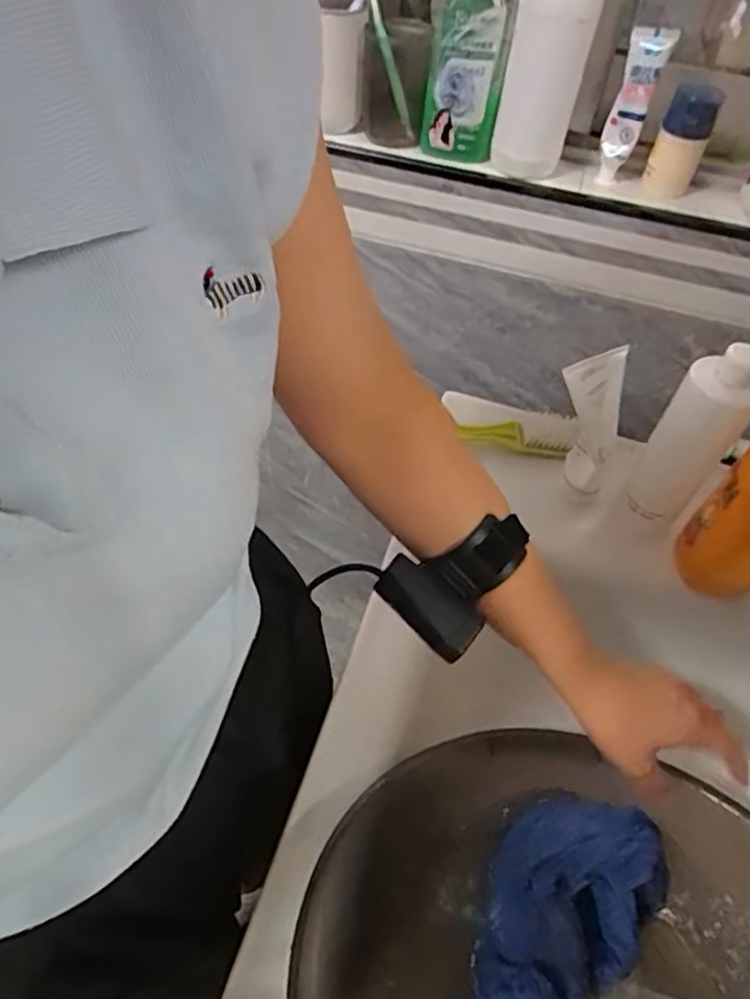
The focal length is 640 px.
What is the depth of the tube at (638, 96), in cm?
67.6
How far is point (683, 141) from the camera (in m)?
0.68
